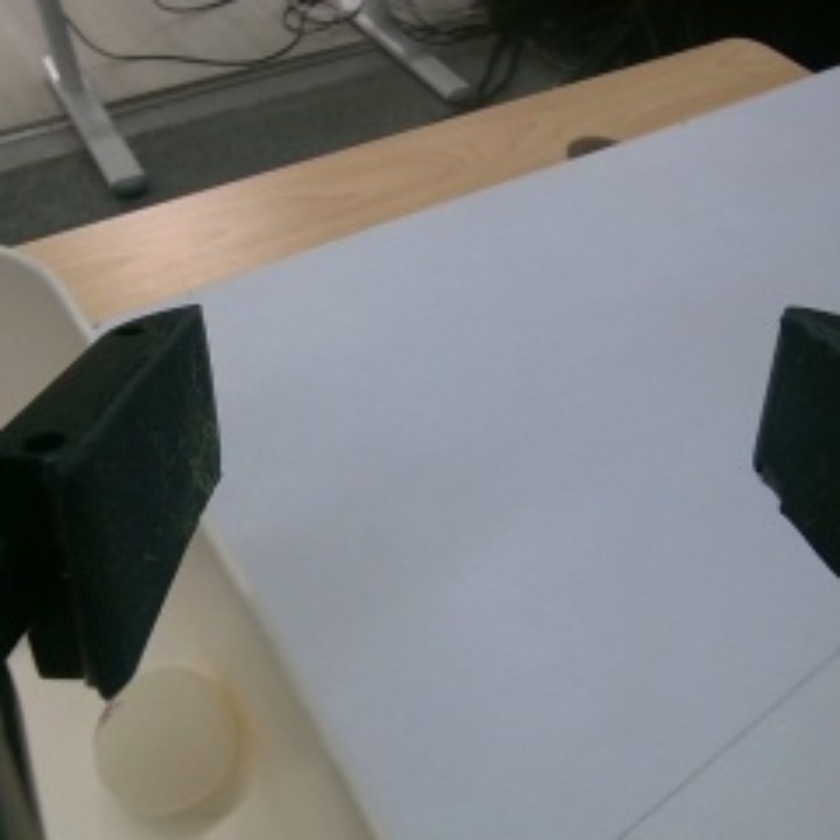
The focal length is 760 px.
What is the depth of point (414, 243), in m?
0.421
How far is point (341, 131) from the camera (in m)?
1.760
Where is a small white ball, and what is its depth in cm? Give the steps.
Pixel: (162, 743)
Edges: (96, 743), (239, 743)
Span in the image = 239 - 96 = 143 px
Actual span ≈ 4.2 cm
Distance = focal length · actual span / span in the image = 760 · 4.2 / 143 = 22.3 cm
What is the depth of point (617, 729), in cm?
26.2
